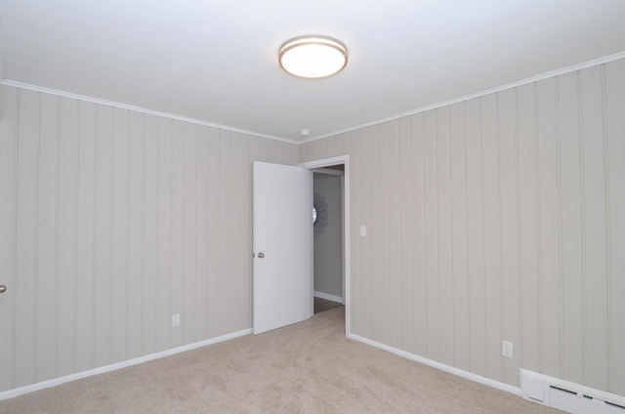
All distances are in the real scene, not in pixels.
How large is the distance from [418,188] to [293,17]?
2014 millimetres

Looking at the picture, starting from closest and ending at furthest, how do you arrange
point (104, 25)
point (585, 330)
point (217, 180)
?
point (104, 25) < point (585, 330) < point (217, 180)

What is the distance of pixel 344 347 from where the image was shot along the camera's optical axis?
3531 mm

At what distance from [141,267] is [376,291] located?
234 cm

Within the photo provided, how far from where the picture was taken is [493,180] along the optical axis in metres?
2.73

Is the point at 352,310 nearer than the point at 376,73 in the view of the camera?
No

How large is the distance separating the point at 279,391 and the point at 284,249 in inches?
72.0

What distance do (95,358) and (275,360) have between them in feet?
5.07

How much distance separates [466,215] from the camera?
9.50ft

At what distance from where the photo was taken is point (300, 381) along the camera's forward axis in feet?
9.12

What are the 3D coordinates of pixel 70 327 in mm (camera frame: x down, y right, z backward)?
(991, -1986, -2793)

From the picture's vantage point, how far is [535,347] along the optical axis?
2494 mm

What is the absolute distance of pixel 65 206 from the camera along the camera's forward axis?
2.80 m

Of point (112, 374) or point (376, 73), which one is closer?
point (376, 73)

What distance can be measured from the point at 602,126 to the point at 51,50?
353cm

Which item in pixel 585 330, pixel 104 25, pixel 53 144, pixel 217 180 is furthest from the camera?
pixel 217 180

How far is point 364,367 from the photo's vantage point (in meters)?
3.04

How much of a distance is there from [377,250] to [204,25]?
102 inches

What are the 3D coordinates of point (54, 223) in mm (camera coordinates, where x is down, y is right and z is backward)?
(130, -2081, -2738)

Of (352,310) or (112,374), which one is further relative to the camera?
(352,310)

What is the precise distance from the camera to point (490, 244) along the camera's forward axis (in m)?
2.75

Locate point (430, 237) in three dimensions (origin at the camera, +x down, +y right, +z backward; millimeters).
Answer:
(284, 1085, -3135)

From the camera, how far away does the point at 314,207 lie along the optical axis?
5.92m
